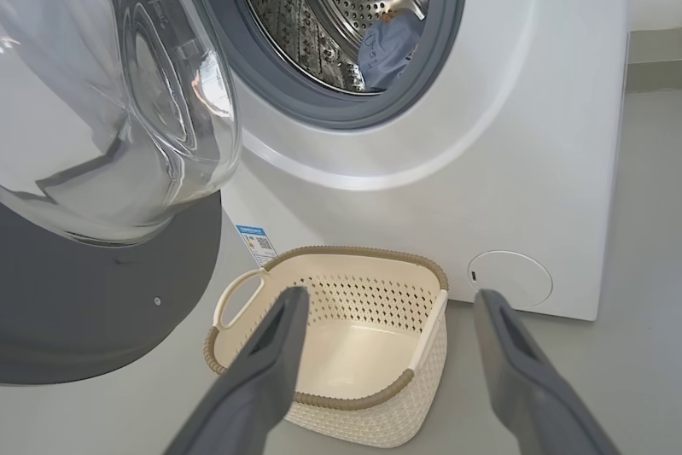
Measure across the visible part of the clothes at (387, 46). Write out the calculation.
True span: about 10.8 cm
Edge pixels: (363, 79), (413, 13)
Span in the image = sqrt((413 - 363)^2 + (79 - 13)^2) = 83 px
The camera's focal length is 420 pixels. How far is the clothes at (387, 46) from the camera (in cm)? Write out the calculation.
Depth = focal length * true span / span in the image = 420 * 10.8 / 83 = 54.7 cm
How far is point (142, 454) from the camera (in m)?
0.551
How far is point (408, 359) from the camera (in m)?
0.557
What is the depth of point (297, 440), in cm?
50.0
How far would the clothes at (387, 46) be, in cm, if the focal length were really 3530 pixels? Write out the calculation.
Depth = focal length * true span / span in the image = 3530 * 10.8 / 83 = 459.3 cm
